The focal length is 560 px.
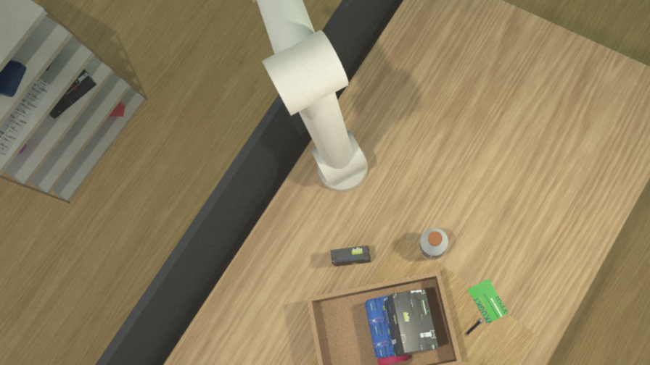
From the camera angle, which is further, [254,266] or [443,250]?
[254,266]

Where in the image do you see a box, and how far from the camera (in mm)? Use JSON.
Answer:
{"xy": [350, 256], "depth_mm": 1265}

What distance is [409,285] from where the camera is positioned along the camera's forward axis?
1.296m

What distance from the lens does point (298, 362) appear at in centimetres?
129.2

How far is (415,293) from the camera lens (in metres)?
1.177

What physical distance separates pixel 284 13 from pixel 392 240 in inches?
25.52

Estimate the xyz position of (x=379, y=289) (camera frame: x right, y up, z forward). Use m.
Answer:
(0.126, -0.246, 1.288)

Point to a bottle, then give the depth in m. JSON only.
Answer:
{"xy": [433, 243], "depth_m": 1.177}

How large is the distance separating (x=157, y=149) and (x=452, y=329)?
1504 millimetres

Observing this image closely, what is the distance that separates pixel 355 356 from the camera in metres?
1.273

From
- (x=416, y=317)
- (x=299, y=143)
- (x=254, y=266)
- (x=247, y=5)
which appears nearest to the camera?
(x=416, y=317)

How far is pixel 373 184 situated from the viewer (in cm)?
137.3

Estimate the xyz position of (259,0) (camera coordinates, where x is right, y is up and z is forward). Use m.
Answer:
(-0.108, 0.300, 0.922)

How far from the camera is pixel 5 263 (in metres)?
2.239

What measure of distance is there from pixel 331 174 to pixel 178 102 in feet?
4.109

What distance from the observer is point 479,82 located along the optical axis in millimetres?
1402

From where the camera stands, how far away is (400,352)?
1142mm

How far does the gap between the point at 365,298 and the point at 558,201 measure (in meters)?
0.500

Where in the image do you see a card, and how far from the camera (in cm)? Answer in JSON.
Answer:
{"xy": [487, 301], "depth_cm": 126.5}

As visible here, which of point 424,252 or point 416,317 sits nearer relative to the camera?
point 416,317
